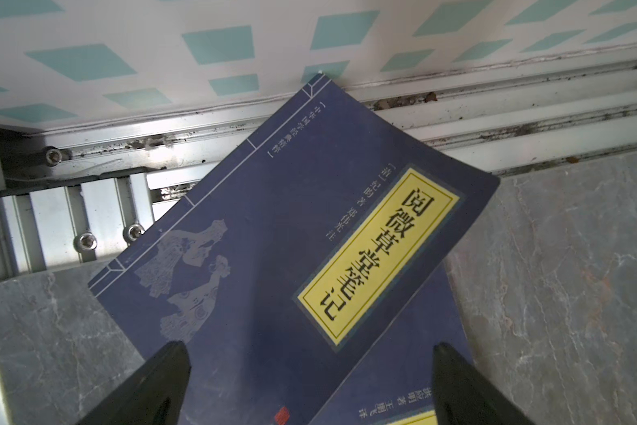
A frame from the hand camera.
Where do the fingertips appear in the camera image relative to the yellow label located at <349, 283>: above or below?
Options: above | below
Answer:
below
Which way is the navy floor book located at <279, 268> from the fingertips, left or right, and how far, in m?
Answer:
Left: 0.014m
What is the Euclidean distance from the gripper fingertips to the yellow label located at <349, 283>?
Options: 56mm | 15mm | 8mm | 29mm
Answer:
56mm
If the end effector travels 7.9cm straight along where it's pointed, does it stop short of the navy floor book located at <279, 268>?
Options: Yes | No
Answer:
No
